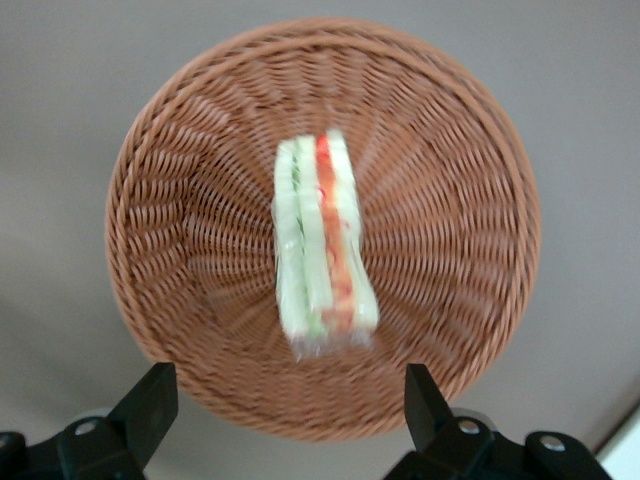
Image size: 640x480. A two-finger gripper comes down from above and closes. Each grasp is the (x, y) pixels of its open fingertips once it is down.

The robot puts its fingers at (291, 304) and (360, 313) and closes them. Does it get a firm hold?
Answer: No

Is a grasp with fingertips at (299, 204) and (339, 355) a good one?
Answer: Yes

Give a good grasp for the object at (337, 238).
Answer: [[264, 295], [385, 270]]

